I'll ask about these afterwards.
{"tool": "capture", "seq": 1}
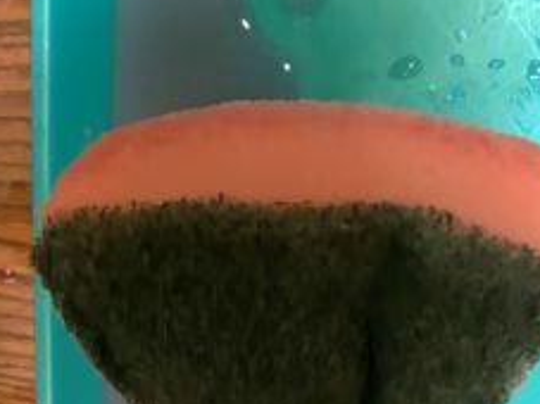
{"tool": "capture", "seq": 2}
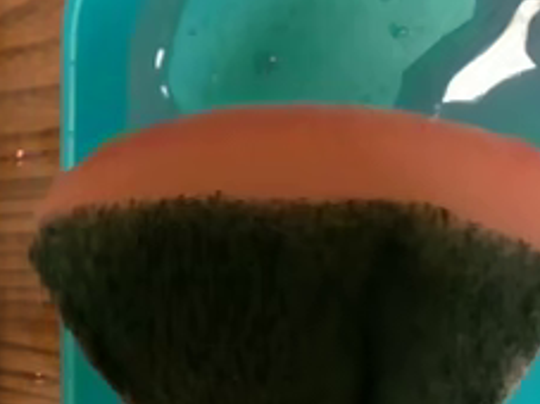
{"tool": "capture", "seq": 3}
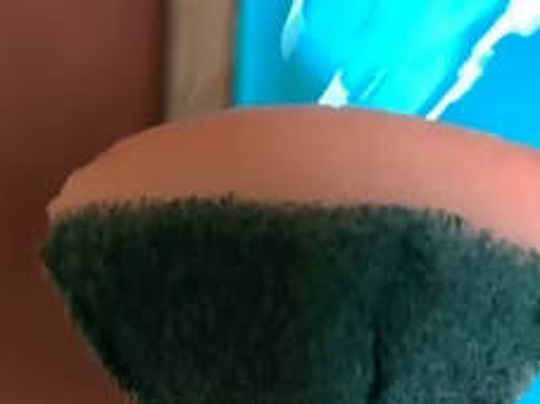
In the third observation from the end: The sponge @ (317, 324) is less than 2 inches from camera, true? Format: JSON {"estimate": false}
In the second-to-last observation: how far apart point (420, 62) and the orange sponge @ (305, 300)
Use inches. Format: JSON {"estimate_in": 5.9}
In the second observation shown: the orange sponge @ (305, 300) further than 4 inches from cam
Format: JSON {"estimate": false}
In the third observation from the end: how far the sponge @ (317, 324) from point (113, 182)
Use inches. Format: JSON {"estimate_in": 1.0}
